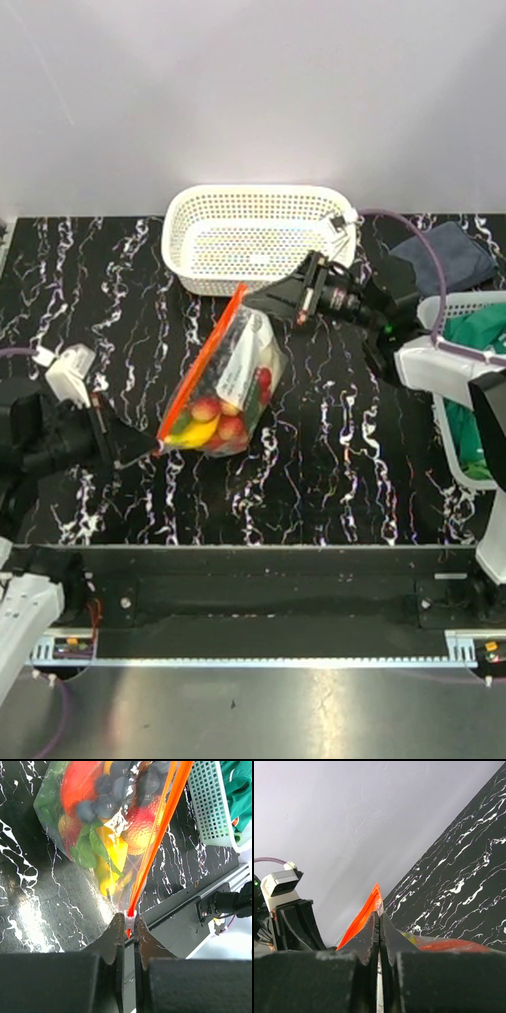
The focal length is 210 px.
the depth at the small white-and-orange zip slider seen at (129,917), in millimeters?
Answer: It's 129 mm away.
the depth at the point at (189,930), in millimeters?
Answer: It's 518 mm away.
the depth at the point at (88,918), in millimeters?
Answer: It's 342 mm away.
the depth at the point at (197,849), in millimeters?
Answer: It's 562 mm away.
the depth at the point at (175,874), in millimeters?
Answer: It's 496 mm away.
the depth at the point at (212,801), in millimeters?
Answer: It's 484 mm away.
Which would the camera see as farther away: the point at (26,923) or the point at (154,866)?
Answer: Farther: the point at (154,866)
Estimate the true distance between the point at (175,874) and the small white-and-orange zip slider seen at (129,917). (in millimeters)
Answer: ~389 mm
